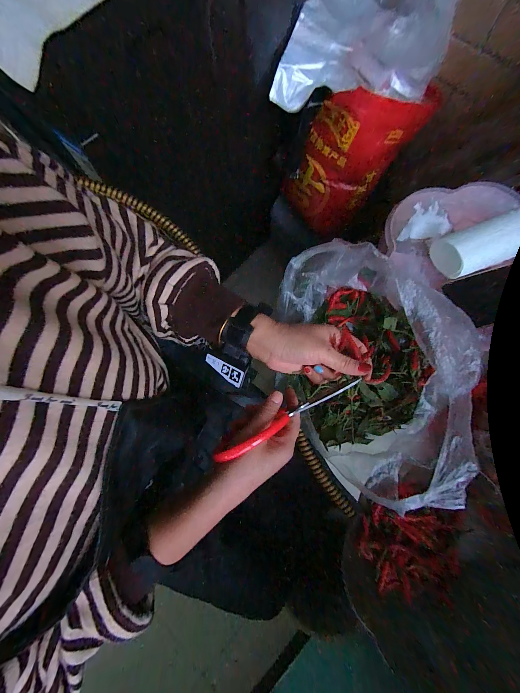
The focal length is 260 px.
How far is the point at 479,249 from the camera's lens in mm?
341

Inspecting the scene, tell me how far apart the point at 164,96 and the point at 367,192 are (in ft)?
1.726

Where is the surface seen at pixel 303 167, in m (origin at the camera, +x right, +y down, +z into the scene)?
(0.112, -0.466, 0.668)

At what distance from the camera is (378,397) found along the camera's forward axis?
35.6cm

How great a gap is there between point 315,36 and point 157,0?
361 mm

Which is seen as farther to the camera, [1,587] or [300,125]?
[300,125]

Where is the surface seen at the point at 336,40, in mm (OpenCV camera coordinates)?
(155, -615, 517)

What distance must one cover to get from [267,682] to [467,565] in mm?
254

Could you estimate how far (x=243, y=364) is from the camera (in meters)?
0.324

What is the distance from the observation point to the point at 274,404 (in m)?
0.302

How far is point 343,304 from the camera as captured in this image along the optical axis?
428 millimetres

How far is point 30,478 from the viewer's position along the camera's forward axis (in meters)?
0.163

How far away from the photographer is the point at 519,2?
0.450 meters

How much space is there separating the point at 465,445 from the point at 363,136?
0.655 metres

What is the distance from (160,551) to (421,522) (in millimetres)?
324

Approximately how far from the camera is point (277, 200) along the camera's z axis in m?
0.767

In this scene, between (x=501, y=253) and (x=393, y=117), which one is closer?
(x=501, y=253)

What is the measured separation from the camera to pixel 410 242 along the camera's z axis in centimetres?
39.1

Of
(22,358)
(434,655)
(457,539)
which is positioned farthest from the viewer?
(457,539)

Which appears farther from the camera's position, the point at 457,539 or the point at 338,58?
the point at 338,58

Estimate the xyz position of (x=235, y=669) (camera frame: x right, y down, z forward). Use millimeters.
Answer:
(-26, 352, 280)

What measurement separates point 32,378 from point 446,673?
1.423ft

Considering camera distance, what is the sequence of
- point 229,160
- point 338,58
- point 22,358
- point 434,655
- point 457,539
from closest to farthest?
point 22,358 → point 434,655 → point 457,539 → point 338,58 → point 229,160
